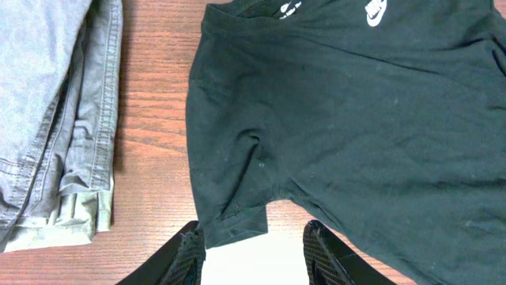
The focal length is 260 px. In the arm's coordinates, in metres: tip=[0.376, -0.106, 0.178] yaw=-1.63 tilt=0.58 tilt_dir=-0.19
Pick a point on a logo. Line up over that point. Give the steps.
Logo: pixel (378, 12)
Where the gripper would land: (238, 194)
Gap right in the picture ≈ 0.163 m
Gap up in the picture ≈ 0.218 m
Picture right, in the arm's axes = (cos(yaw), sin(yaw)) = (cos(-1.63), sin(-1.63)) = (-0.059, -0.998)
Picture up, in the arm's axes = (-sin(yaw), cos(yaw)) = (0.998, -0.059)
Move = gap right × picture right + gap up × picture up = 0.163 × (-0.059, -0.998) + 0.218 × (0.998, -0.059) = (0.208, -0.176) m
Target = tip + move = (0.376, -0.106) + (0.208, -0.176) = (0.584, -0.282) m
Length of the move = √(0.208² + (-0.176)²) = 0.272 m
Lined up to begin with (within 0.02 m)? 0.272 ≥ 0.02, so no
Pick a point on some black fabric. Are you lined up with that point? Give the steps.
Black fabric: pixel (346, 110)
Where the gripper would land: (238, 194)
Gap right in the picture ≈ 0.122 m
Gap up in the picture ≈ 0.096 m
Picture right, in the arm's axes = (cos(yaw), sin(yaw)) = (cos(-1.63), sin(-1.63)) = (-0.059, -0.998)
Picture up, in the arm's axes = (-sin(yaw), cos(yaw)) = (0.998, -0.059)
Move = gap right × picture right + gap up × picture up = 0.122 × (-0.059, -0.998) + 0.096 × (0.998, -0.059) = (0.089, -0.127) m
Target = tip + move = (0.376, -0.106) + (0.089, -0.127) = (0.465, -0.233) m
Length of the move = √(0.089² + (-0.127)²) = 0.155 m
Lined up (within 0.02 m)? 0.155 ≥ 0.02, so no
